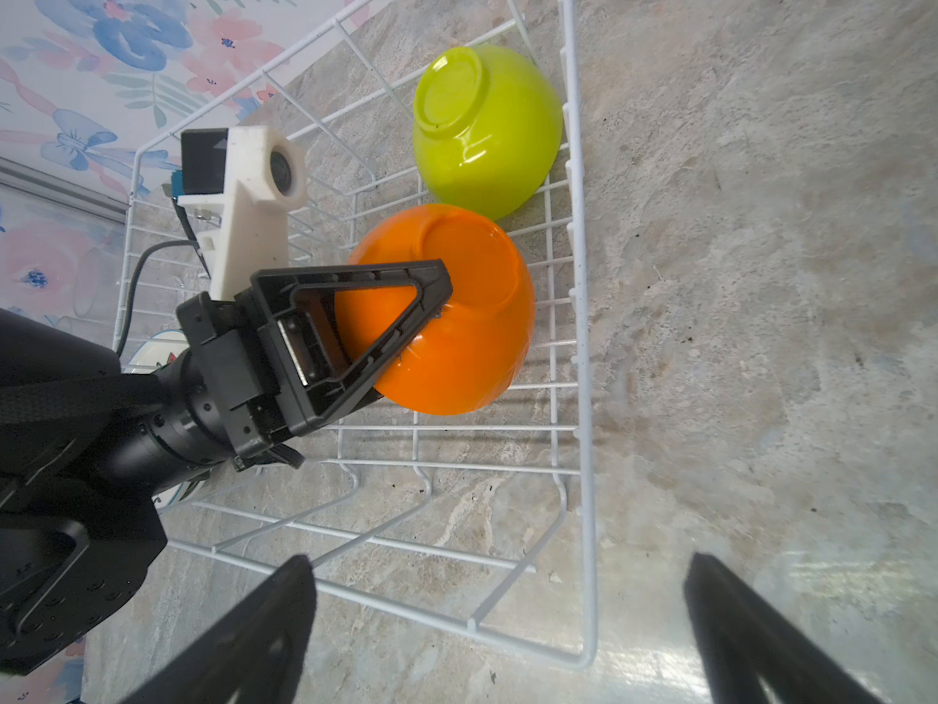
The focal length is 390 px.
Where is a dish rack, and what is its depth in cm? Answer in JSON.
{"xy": [361, 189], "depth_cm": 39.2}
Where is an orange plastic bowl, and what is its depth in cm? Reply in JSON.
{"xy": [458, 365], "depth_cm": 20.5}
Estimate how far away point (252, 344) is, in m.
0.16
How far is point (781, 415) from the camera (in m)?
0.21
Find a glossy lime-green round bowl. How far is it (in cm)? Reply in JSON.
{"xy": [486, 101], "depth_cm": 23.8}
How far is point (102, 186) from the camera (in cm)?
66.1
